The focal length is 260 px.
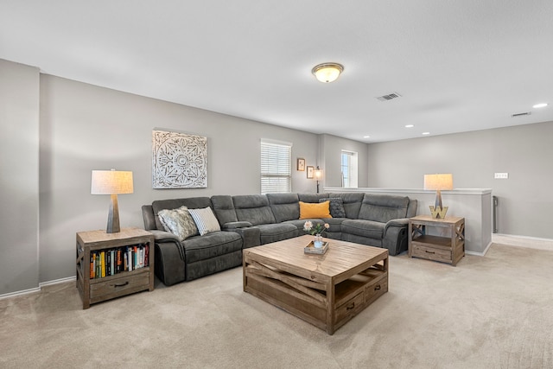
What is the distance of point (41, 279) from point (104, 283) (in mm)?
1105

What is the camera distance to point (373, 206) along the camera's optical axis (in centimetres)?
519

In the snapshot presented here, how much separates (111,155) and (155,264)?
1.58 meters

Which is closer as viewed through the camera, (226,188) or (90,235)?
(90,235)

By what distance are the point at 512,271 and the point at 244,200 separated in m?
3.93

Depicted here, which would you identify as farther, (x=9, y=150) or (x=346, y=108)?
(x=346, y=108)

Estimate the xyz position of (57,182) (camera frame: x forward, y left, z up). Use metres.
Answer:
(3.09, 2.59, 0.02)

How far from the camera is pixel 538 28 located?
212 centimetres

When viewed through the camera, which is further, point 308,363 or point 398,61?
point 398,61

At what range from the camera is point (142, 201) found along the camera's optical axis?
3.74 metres

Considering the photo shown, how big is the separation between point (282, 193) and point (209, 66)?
3.20 m

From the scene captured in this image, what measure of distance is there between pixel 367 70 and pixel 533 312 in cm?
281

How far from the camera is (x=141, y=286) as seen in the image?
2.80 metres

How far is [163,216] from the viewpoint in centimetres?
342

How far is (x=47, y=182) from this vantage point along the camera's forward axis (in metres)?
3.03

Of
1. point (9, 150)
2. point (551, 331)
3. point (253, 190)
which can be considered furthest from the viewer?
point (253, 190)

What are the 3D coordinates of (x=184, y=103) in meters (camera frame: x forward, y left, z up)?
(4.12, 1.45, 1.28)

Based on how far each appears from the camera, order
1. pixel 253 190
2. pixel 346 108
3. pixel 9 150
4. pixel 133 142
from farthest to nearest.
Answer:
pixel 253 190 → pixel 346 108 → pixel 133 142 → pixel 9 150

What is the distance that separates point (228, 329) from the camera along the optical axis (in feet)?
6.87

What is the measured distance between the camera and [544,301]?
2549 millimetres

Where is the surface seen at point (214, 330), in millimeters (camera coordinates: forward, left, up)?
(2082, 493, -1166)

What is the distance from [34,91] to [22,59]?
1.04 ft

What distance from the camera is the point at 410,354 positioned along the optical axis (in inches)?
69.8
